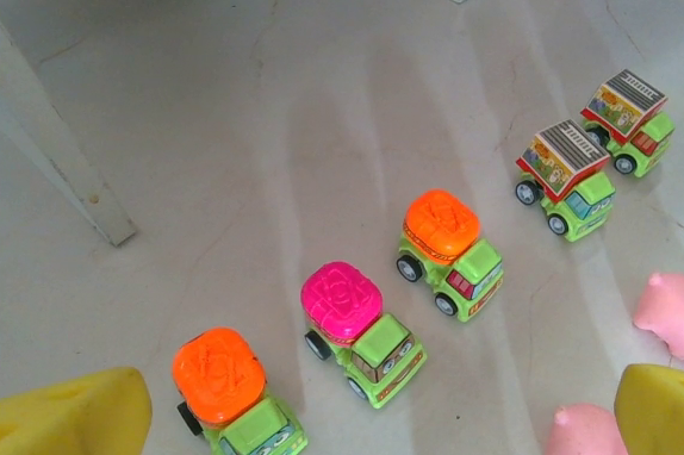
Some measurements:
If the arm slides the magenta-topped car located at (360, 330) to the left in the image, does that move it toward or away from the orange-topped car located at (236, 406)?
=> toward
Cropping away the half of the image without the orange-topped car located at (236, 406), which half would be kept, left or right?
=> left
